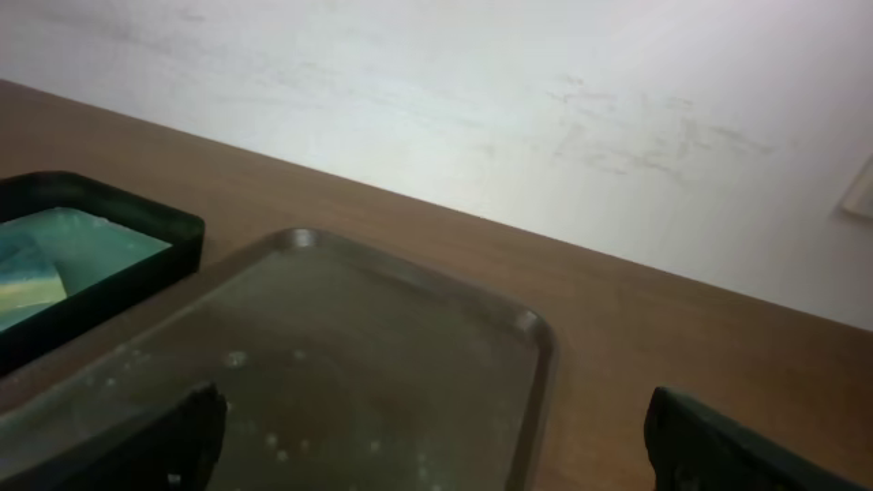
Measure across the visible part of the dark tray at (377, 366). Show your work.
Real size ~ 36.2 cm
Opposite edges: (47, 357), (553, 362)
Apparent size = sqrt((553 - 47)**2 + (362 - 357)**2) = 506 px
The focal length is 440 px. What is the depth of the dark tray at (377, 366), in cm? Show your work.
Depth = focal length * real size / apparent size = 440 * 36.2 / 506 = 31.5 cm
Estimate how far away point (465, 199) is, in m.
0.632
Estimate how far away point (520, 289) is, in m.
0.484
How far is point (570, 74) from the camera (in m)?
0.533
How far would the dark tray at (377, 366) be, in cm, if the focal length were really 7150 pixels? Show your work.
Depth = focal length * real size / apparent size = 7150 * 36.2 / 506 = 511.5 cm
